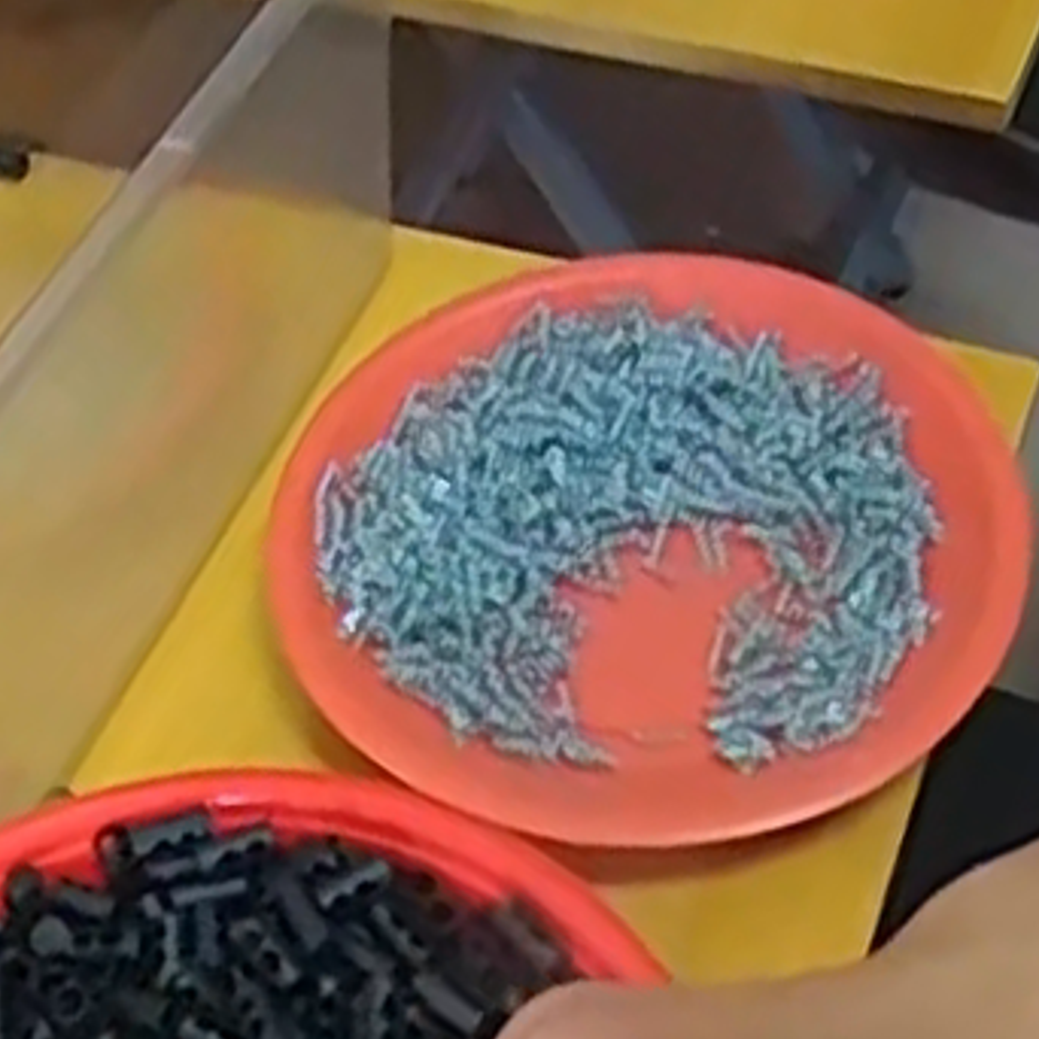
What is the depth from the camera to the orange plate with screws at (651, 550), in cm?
49.2
